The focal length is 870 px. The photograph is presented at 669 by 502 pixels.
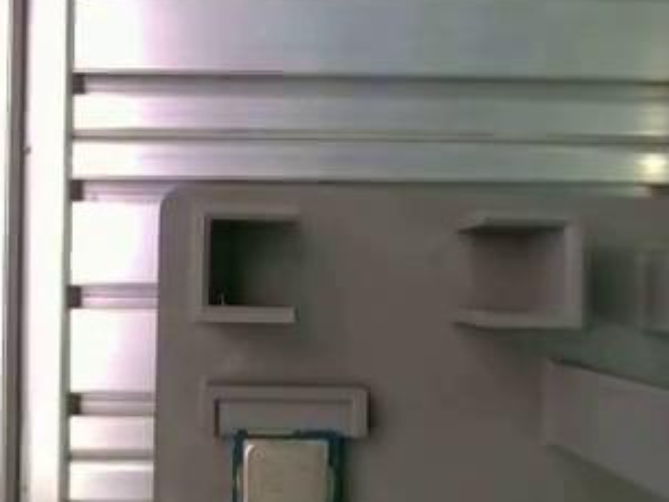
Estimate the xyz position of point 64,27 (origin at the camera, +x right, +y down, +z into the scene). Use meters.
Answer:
(-0.102, -0.085, 0.319)

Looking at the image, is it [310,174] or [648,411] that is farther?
[310,174]

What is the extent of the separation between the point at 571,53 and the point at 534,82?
0.059ft

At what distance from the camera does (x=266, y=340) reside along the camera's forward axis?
0.32 meters

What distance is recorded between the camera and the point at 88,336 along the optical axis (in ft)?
1.04

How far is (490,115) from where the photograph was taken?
1.111ft

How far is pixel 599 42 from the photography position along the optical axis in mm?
344

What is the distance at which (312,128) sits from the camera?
1.085 feet

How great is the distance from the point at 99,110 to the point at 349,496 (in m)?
0.17

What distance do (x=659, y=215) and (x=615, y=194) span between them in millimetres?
18

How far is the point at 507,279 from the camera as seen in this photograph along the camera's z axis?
0.33 meters

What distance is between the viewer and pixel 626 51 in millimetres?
345

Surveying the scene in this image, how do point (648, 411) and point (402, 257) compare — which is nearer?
point (648, 411)

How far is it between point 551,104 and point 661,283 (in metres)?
0.08

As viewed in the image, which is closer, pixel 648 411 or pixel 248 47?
pixel 648 411

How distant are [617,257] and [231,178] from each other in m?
0.15

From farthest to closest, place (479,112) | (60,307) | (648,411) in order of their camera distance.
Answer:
(479,112)
(60,307)
(648,411)

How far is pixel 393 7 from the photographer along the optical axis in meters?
0.34

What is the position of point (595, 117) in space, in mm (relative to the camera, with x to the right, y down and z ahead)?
(99, -51, 343)

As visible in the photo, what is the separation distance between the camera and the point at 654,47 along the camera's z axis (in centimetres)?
34.6

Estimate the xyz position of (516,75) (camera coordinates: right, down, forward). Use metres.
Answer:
(0.069, -0.067, 0.340)

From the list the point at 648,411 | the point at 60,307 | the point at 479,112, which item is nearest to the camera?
the point at 648,411

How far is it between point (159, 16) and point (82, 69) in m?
0.04
